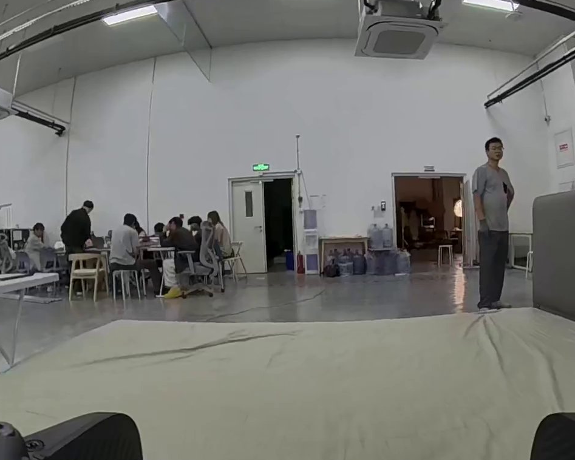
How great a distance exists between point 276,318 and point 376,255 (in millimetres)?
3294

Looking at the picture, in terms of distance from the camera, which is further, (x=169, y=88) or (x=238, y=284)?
(x=169, y=88)

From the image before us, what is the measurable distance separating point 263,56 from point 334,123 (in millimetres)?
2298

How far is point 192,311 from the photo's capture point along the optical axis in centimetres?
403.6

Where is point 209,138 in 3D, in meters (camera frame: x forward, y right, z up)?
(7.359, -1.729, 2.012)

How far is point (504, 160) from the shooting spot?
6751 millimetres

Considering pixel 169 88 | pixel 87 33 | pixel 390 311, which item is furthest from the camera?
pixel 169 88

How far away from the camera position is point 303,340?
116.5 cm

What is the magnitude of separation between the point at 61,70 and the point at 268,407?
9.870 m

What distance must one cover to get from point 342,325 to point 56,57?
29.713 ft

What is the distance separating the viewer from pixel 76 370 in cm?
86.5

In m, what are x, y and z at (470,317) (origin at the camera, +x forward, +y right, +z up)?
(1.251, 0.744, -0.360)

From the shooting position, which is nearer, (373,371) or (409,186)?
(373,371)

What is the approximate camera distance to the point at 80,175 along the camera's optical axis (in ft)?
24.981

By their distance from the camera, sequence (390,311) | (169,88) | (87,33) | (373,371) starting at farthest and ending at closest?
(169,88), (87,33), (390,311), (373,371)

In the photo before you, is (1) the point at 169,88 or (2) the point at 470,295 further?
(1) the point at 169,88

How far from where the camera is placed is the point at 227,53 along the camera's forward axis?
7330 millimetres

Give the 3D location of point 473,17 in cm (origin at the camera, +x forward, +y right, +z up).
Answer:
(560.4, 369.3, 450.7)

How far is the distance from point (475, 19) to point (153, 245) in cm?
748.7

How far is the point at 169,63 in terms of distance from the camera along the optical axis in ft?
24.459

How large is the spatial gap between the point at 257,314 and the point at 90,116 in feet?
23.349

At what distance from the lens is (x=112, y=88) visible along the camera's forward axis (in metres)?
7.579

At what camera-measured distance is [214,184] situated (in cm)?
734.9
